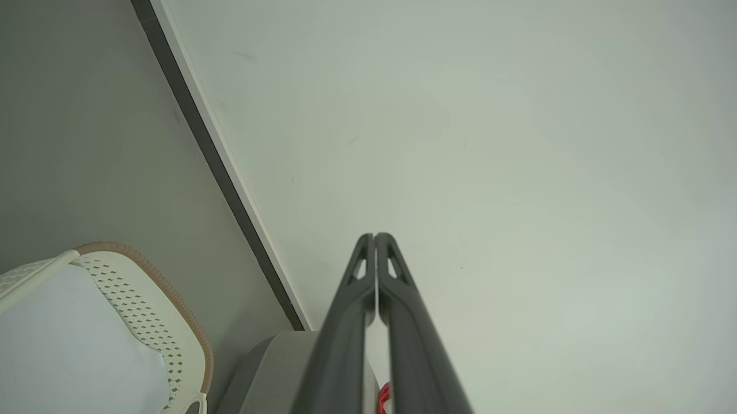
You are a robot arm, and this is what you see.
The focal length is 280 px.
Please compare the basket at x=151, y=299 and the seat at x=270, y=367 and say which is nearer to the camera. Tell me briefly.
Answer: Closer: the basket
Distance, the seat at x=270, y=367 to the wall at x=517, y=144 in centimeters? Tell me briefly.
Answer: The distance is about 75.2 cm.
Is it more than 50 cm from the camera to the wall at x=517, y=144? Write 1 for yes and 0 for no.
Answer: 1
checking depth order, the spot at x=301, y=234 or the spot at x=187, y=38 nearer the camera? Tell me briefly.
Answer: The spot at x=187, y=38, it seems.
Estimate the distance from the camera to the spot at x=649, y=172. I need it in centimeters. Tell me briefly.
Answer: 60.3 cm.
